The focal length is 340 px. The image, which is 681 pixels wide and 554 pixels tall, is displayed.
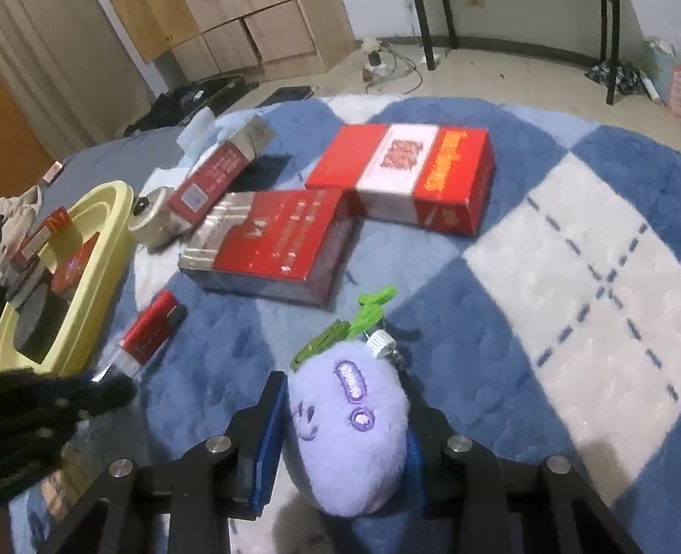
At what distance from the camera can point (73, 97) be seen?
1.381 meters

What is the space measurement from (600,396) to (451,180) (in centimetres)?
10.5

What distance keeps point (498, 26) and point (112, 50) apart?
2.325 metres

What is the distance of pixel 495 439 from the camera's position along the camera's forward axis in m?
0.096

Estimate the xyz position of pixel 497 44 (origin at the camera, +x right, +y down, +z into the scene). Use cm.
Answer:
(88.0, -128.8, 144.5)

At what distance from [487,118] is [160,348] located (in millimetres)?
238

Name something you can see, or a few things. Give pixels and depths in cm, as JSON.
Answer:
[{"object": "purple plush toy", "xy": [350, 440], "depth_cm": 8.1}]

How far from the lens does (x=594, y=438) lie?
0.084 metres

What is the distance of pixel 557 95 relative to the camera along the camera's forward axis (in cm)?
111.9

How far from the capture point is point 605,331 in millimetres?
101

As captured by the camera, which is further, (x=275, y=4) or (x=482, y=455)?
(x=275, y=4)

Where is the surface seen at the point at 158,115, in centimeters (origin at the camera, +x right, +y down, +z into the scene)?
(-104.6, -95.4, 165.3)

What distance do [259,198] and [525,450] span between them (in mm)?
166

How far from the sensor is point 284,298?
0.513ft

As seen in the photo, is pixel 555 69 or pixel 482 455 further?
pixel 555 69

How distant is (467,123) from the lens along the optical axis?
0.613 ft

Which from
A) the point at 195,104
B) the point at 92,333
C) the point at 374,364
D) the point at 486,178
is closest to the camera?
the point at 374,364

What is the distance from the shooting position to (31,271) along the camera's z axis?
0.263 meters
